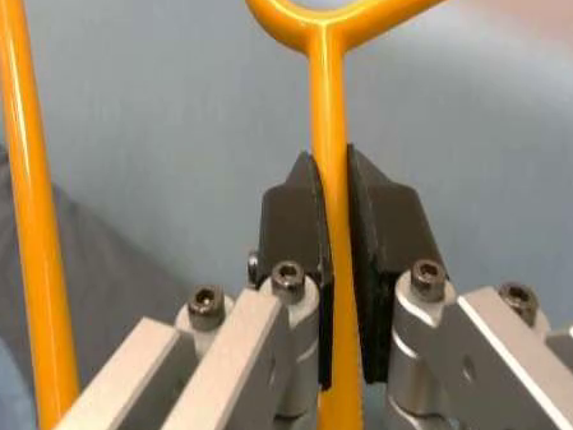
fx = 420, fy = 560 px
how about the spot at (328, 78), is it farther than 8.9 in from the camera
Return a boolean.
false
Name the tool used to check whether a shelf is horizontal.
A spirit level.
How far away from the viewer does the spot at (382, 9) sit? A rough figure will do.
about 6 in
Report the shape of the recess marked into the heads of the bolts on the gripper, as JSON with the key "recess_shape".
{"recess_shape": "hexagonal"}
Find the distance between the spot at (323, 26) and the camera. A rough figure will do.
about 6 in
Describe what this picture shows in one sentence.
A gripper with black finger pads is holding a glossy orange bar that forks at the top, with another orange bar to the left and a grey-blue background behind.
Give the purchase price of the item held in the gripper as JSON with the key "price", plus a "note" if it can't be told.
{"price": null, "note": "The price can't be told from the photo."}
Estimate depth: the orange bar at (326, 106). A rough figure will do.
about 6 in
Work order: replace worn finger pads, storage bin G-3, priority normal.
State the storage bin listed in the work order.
The storage bin is G-3.
